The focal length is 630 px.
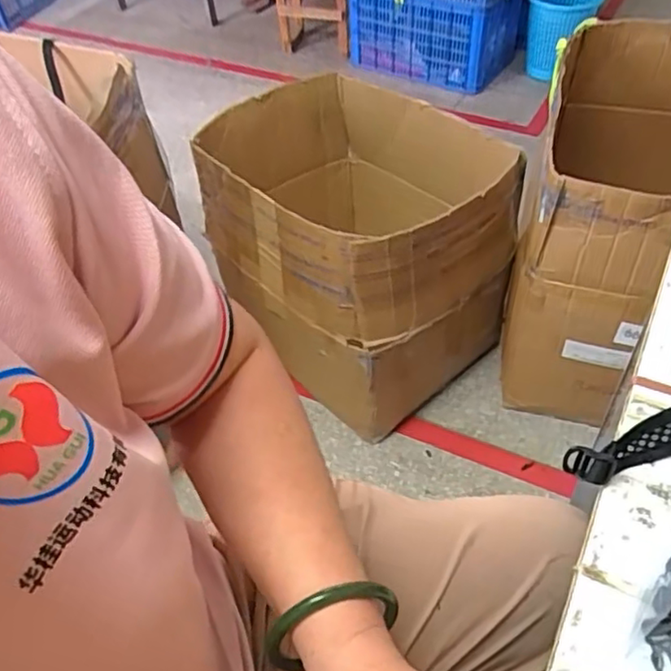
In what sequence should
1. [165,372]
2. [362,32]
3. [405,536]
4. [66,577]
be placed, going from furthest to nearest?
1. [362,32]
2. [405,536]
3. [165,372]
4. [66,577]

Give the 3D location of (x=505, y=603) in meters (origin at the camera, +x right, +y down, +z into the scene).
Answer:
(0.139, 0.218, 0.488)

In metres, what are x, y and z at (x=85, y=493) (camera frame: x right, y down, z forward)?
(-0.088, 0.056, 0.222)

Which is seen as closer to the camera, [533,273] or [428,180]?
[533,273]

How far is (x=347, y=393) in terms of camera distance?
1.308m

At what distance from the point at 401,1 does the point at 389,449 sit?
1.658 metres

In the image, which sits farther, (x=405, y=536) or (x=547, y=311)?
(x=547, y=311)

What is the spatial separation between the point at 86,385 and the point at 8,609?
8.1 cm

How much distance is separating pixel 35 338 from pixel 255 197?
97.7 cm

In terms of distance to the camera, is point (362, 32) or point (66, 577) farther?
point (362, 32)

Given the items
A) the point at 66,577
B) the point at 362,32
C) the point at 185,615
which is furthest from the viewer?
the point at 362,32

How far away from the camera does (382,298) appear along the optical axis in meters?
1.126

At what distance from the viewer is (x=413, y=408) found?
1358 mm

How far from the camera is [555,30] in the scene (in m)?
2.213

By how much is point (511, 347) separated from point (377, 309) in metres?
0.346

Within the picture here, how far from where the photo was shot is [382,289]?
1117mm

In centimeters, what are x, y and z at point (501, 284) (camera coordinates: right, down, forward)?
(35.0, -10.5, 131.5)

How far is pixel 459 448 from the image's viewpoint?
1.343 m

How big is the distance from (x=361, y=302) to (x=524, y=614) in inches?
28.15

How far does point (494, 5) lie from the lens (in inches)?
92.63

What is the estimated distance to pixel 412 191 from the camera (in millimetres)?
1552

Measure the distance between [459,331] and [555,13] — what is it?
146.1cm

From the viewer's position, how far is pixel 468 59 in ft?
7.560
